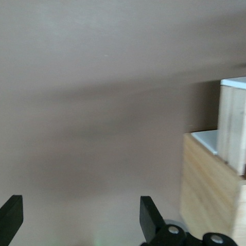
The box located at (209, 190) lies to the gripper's right.
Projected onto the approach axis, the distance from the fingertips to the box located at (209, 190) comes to 22 centimeters.
